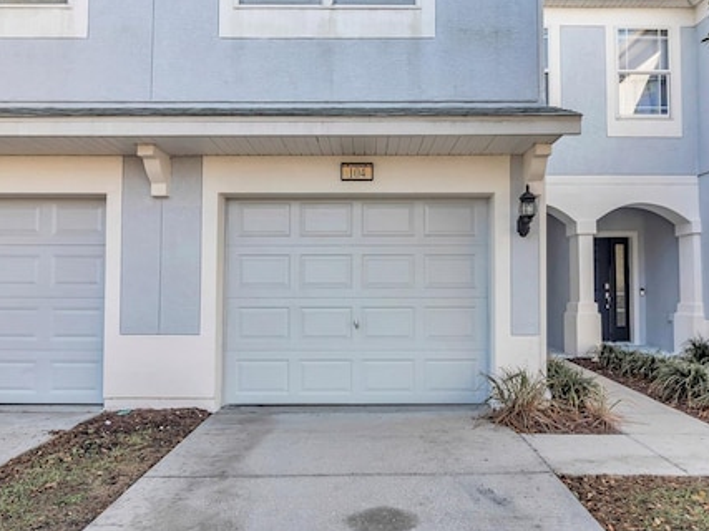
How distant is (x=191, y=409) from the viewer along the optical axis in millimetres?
5957

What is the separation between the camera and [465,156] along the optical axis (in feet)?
19.5

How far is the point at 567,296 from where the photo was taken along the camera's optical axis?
10.7m

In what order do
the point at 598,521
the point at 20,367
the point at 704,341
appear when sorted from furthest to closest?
the point at 704,341 > the point at 20,367 > the point at 598,521

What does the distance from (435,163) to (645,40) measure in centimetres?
704

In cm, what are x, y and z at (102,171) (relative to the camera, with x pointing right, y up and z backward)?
(-282, 105, -614)

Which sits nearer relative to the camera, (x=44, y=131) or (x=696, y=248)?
(x=44, y=131)

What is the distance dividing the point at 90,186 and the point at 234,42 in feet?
7.53

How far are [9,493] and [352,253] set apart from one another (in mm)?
3853

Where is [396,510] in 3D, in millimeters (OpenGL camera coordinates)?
(278, -1610, -3423)

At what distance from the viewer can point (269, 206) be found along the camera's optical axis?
6336mm

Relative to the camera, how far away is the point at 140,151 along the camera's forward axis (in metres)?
5.70

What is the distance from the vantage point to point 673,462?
4.26m

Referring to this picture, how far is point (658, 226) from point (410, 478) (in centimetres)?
978

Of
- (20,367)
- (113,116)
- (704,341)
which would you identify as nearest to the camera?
(113,116)

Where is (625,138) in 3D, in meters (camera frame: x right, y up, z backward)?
(5.26, 2.46, -10.05)

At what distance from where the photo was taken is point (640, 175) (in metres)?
10.0

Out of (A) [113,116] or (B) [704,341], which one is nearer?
(A) [113,116]

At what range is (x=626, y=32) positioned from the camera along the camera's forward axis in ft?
33.1

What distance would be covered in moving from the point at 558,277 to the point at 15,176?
9954 millimetres

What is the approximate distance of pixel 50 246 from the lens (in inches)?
250

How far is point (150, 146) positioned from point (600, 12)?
8.97 meters
